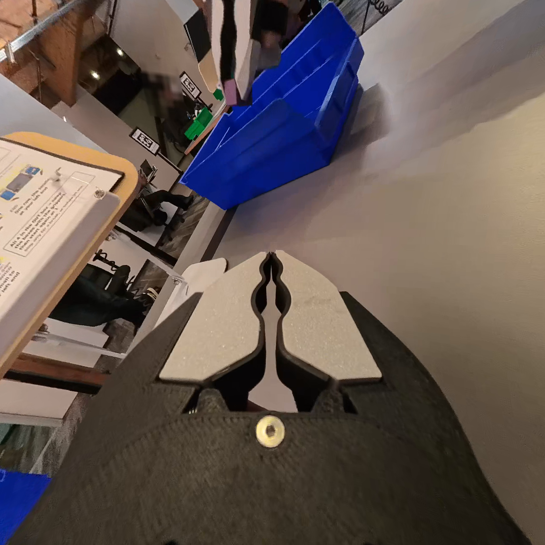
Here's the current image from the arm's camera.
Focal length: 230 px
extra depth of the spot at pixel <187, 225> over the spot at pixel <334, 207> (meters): 3.48
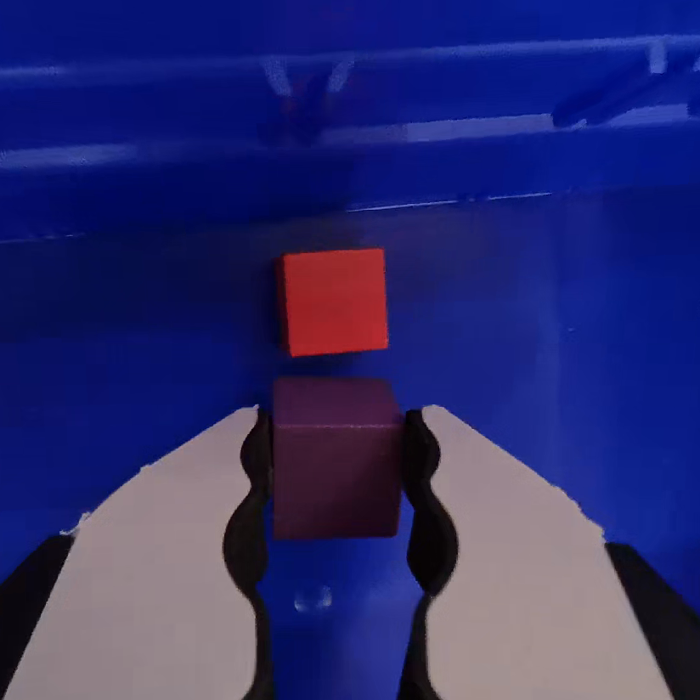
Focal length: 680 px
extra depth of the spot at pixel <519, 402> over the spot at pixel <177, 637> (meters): 0.10
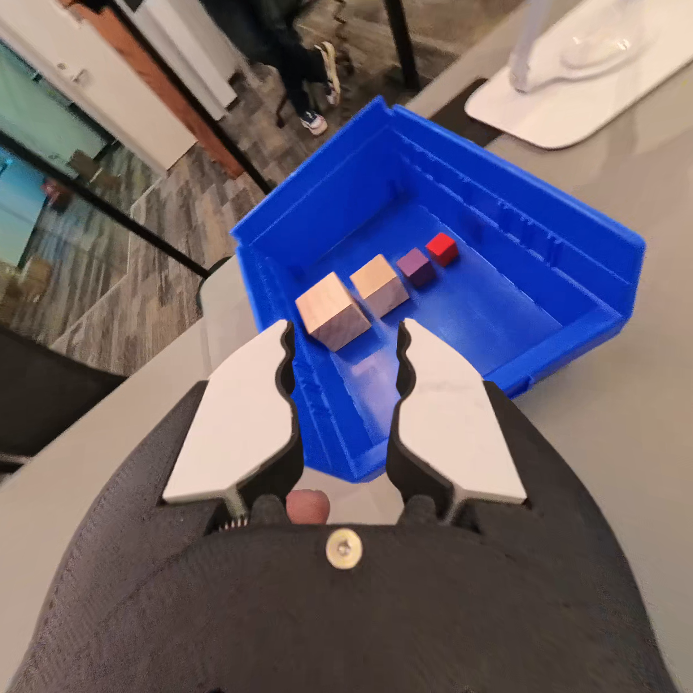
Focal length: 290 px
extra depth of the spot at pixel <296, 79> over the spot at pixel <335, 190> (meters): 1.49
